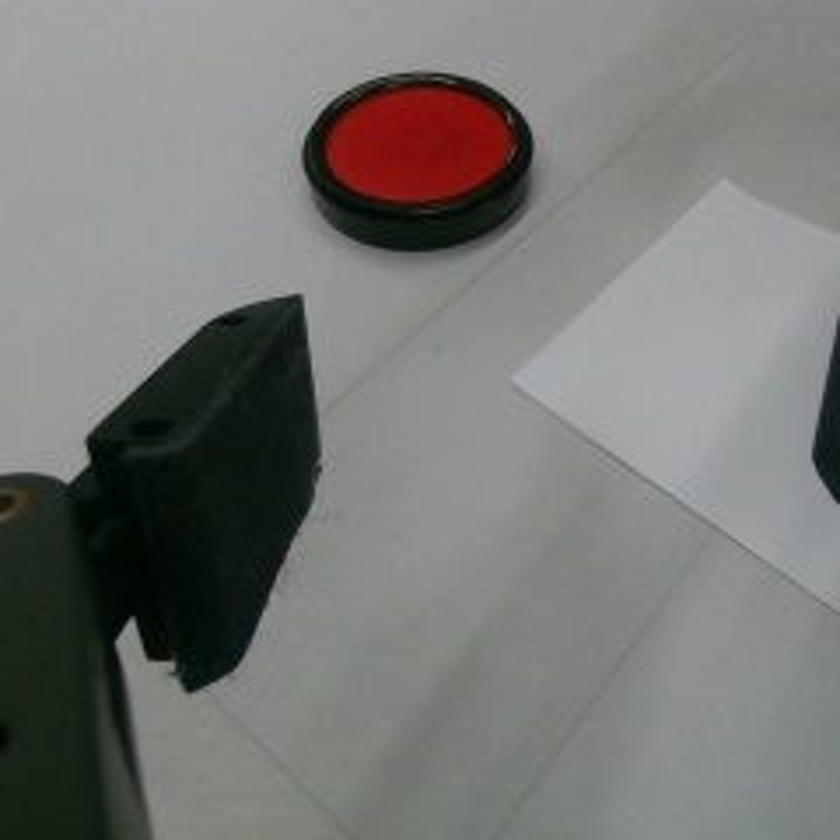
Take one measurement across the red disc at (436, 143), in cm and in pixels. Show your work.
Real size ~ 5.6 cm
Endpoints: (327, 143), (512, 143)
Size in pixels = 512 - 327 = 185 px
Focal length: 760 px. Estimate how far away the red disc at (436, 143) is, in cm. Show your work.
Distance from the camera = focal length * real size / size in pixels = 760 * 5.6 / 185 = 23.0 cm
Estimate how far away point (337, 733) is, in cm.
14.9
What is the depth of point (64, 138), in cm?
24.6
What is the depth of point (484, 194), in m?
0.216
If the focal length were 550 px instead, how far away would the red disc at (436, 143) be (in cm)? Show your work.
Distance from the camera = focal length * real size / size in pixels = 550 * 5.6 / 185 = 16.6 cm
